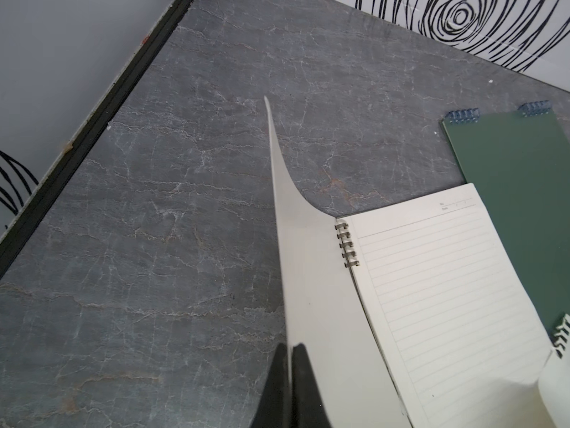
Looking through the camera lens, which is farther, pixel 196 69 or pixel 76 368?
pixel 196 69

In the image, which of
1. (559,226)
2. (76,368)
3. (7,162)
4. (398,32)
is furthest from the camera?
(398,32)

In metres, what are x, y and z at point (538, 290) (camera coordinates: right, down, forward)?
(0.288, 0.081, 0.261)

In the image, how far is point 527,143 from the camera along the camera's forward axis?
32.5 centimetres

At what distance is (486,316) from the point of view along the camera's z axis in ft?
0.813

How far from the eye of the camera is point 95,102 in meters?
0.330

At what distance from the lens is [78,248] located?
9.18 inches

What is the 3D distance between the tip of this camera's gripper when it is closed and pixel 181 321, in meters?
0.165

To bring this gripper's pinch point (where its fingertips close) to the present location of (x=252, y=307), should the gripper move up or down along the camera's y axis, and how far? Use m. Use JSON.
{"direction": "down", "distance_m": 0.033}

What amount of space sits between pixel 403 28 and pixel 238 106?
11.64 inches

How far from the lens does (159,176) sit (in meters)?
0.263

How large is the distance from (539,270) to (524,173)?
0.121 metres

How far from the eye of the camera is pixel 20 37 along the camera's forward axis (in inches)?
9.49

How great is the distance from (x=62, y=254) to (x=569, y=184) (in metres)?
0.601

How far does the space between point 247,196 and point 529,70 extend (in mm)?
520

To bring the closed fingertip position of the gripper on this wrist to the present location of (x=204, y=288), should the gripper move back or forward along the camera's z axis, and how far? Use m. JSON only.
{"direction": "forward", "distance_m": 0.137}

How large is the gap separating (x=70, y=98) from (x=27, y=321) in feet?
0.780

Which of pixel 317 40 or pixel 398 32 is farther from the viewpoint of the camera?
pixel 398 32

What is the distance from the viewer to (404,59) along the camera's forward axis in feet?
1.158

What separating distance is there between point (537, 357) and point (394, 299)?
0.526ft

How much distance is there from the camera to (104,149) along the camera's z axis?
0.874 feet

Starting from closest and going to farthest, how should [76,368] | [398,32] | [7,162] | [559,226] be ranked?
[76,368] → [7,162] → [559,226] → [398,32]

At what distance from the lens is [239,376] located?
0.212 metres

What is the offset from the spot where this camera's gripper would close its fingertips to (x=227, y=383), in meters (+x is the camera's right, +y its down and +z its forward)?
(-0.053, 0.088, 0.115)

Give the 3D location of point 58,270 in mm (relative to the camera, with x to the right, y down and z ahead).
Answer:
(-207, 49, 226)

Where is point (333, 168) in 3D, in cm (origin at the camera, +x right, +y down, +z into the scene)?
(5.8, -5.0, 28.4)

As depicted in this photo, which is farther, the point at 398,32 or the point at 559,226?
the point at 398,32
